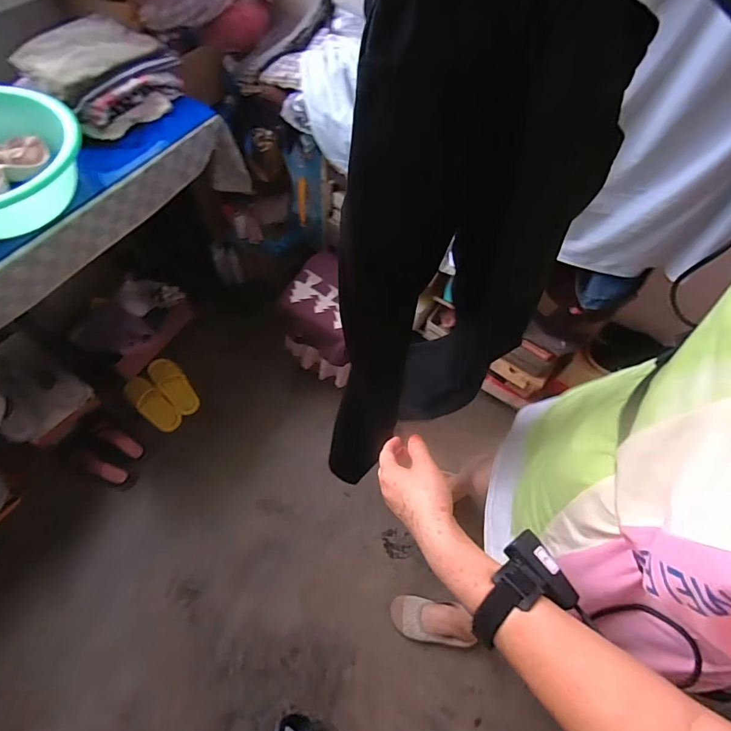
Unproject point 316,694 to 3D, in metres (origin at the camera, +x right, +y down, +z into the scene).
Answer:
(-0.122, 0.817, 1.070)

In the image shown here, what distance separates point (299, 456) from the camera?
4.476 feet

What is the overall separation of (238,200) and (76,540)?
1101 millimetres

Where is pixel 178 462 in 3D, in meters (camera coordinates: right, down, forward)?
(-0.578, 0.299, 1.326)

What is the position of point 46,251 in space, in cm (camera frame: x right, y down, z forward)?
(-61.5, -21.9, 82.4)

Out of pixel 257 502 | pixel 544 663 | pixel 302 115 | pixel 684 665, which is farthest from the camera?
pixel 257 502

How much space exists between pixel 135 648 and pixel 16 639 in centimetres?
28.4

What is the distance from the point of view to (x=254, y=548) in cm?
124.5

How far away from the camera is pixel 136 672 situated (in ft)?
3.552

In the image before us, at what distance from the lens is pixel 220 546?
1.244 metres

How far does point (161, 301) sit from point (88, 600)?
2.876 feet

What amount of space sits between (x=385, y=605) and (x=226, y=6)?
65.37 inches

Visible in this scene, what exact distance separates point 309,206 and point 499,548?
1.088 meters

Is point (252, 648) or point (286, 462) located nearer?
point (252, 648)

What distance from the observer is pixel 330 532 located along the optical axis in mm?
1276

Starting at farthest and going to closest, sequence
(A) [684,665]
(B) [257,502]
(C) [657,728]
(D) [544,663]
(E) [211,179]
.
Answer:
(B) [257,502] → (E) [211,179] → (A) [684,665] → (D) [544,663] → (C) [657,728]

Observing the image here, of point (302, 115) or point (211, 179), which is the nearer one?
point (302, 115)

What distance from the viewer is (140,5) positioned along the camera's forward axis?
999 mm

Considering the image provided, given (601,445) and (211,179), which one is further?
(211,179)

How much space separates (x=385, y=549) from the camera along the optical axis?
49.65 inches

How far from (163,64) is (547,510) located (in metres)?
1.202

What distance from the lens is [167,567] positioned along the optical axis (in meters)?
1.206

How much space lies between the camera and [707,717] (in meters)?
0.293
